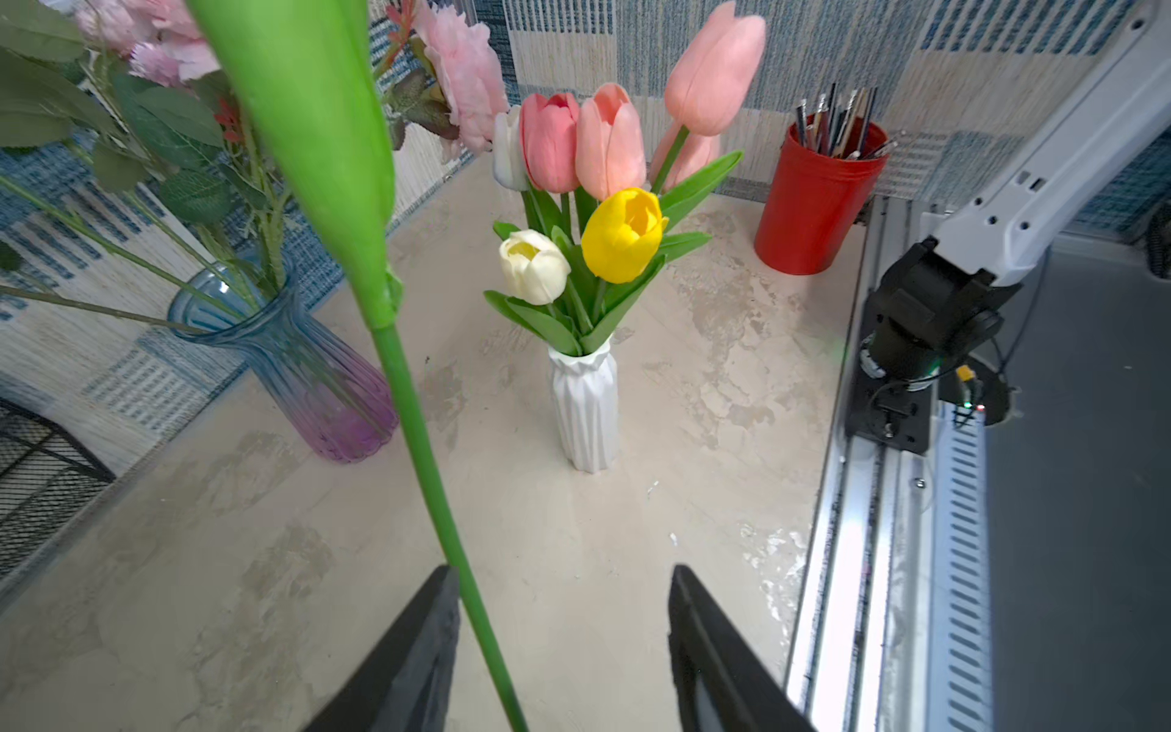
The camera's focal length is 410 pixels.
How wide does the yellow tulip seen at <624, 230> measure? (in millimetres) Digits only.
32
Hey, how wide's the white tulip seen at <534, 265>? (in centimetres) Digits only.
3.5
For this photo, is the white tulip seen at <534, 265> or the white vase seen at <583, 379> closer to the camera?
white tulip
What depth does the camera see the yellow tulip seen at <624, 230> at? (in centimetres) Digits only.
16.9
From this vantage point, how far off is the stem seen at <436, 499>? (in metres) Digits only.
0.102
